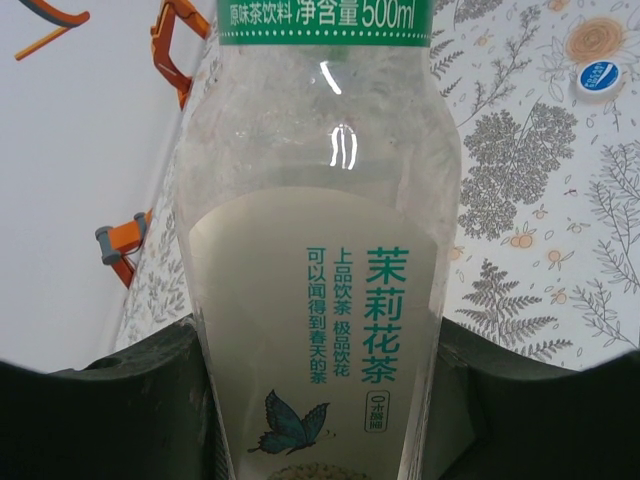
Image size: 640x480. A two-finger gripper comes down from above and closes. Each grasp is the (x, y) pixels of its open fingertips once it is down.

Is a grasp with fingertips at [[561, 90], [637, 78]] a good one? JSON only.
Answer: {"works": true}

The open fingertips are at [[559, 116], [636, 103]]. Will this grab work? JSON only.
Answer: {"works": false, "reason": "slips"}

